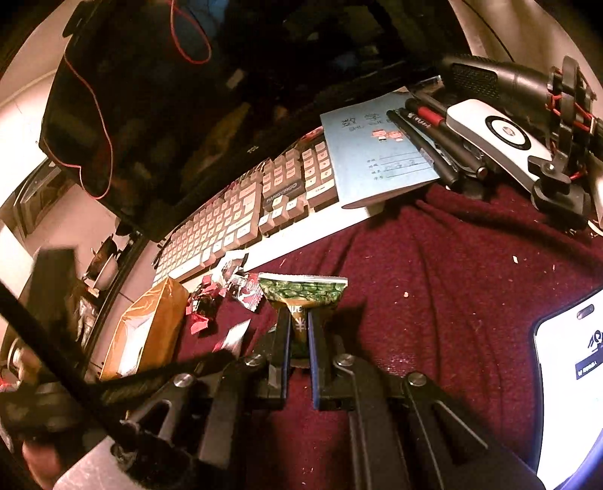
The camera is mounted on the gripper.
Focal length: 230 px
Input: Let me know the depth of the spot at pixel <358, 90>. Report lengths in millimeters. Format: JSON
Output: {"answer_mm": 230}
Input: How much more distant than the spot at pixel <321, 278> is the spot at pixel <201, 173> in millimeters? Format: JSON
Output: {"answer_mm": 215}
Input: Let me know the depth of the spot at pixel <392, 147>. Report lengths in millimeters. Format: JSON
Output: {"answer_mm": 176}
